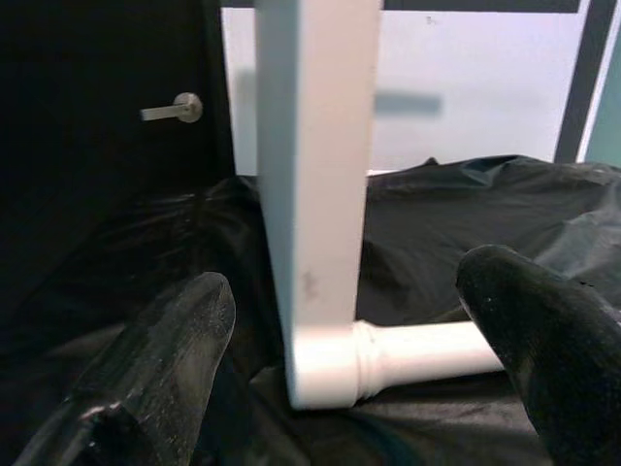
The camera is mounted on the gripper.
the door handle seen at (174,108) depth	85 cm
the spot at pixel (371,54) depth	19 cm
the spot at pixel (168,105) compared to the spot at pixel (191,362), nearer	the spot at pixel (191,362)
